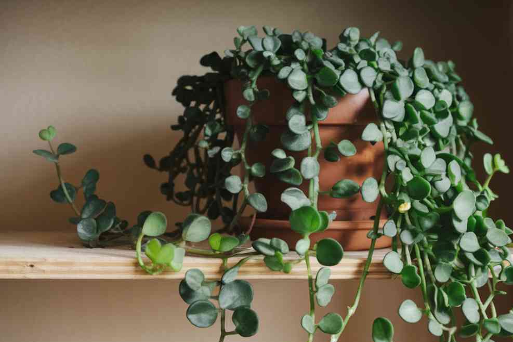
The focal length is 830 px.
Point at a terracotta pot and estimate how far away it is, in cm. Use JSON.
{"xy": [330, 171], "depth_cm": 64.2}
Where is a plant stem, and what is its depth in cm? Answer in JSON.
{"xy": [347, 317], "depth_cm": 58.8}
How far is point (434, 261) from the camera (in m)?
0.609
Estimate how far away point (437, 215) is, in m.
0.599
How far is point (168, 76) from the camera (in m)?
0.835
